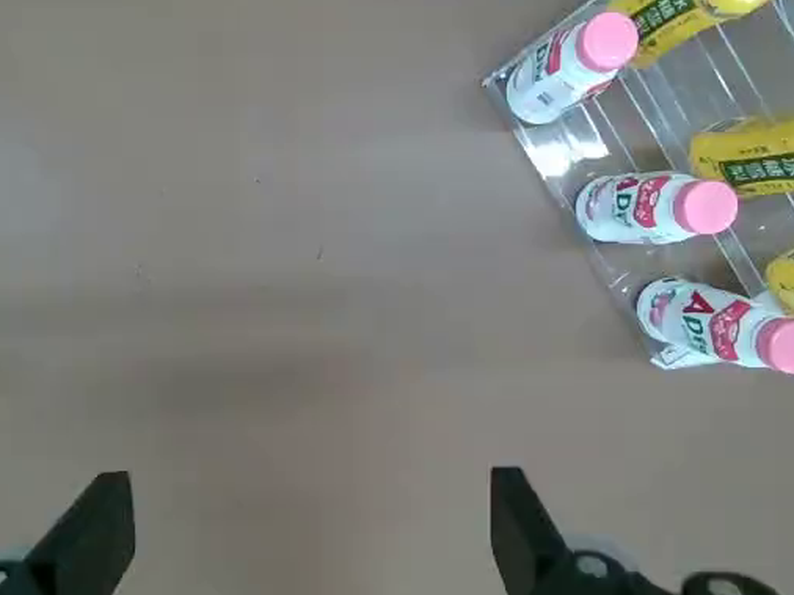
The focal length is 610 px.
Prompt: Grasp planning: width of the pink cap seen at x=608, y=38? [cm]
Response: Maybe 4 cm.

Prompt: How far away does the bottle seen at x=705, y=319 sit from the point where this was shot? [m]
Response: It's roughly 0.50 m from the lens.

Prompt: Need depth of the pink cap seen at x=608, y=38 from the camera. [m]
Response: The depth is 0.42 m.

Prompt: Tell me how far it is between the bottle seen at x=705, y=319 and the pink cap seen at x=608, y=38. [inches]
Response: Just about 10 in.

